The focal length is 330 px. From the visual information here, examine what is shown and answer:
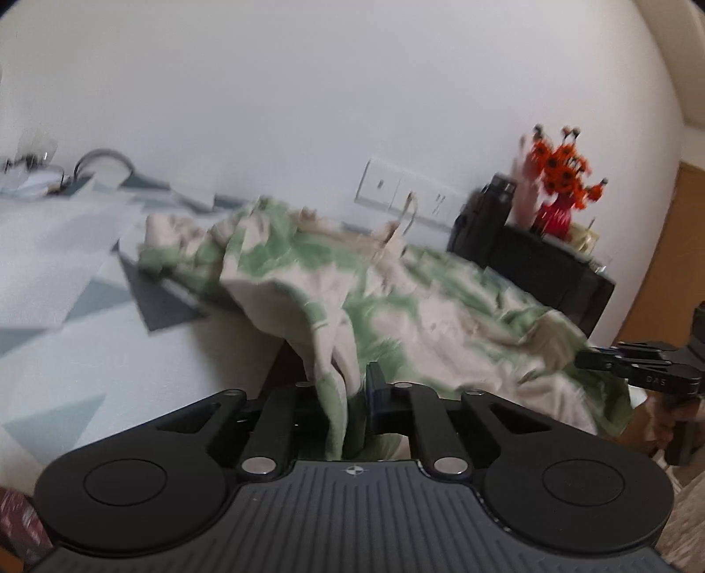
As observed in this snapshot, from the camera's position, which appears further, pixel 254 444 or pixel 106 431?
pixel 106 431

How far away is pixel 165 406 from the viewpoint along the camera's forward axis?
0.449ft

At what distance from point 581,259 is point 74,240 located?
0.886 m

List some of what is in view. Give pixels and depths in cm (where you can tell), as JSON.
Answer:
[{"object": "white sheet", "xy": [53, 247]}, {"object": "black box", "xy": [551, 273], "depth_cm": 68.0}]

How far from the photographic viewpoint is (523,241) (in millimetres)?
756

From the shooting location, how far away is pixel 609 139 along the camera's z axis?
2.893 ft

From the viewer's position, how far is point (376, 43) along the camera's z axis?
544 millimetres

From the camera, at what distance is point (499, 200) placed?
72.0cm

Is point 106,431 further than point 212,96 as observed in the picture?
No

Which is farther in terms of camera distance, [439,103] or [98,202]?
[439,103]

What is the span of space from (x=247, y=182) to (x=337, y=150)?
193 millimetres

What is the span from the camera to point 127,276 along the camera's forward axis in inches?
8.72

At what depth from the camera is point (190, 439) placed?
0.065m

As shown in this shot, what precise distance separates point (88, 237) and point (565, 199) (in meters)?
1.031

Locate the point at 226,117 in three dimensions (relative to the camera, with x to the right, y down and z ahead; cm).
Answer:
(-24.0, -32.8, 52.3)

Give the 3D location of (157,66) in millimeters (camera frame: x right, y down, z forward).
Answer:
(-367, -421, 424)

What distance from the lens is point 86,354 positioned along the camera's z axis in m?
0.138

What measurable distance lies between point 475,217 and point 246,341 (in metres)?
0.706
